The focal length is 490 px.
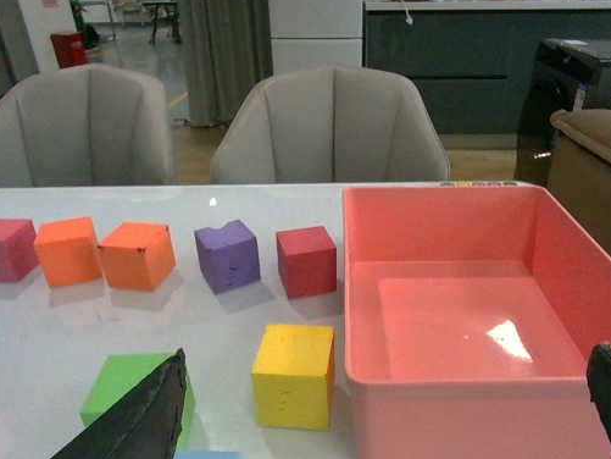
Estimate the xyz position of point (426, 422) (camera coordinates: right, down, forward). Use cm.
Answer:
(8.2, 13.2, 32.1)

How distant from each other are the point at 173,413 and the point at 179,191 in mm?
820

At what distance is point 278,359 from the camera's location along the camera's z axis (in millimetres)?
390

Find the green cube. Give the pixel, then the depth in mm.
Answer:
(122, 375), 377 mm

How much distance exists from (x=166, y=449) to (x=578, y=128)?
68.36 inches

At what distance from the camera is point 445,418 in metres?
0.318

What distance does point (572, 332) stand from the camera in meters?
0.480

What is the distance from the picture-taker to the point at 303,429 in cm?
40.4

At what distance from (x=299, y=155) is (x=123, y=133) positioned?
38.2 cm

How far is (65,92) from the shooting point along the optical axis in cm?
108.9

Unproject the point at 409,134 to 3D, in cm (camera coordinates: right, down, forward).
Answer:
(21.5, -19.5, 100.6)

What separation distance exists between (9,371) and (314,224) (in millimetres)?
429

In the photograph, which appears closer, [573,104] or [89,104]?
[89,104]

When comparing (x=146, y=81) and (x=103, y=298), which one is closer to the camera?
(x=103, y=298)

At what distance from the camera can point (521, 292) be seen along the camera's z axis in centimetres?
55.6

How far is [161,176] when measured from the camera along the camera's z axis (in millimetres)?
1021

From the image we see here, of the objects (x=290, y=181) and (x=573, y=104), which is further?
(x=573, y=104)

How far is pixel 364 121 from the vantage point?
3.458 ft
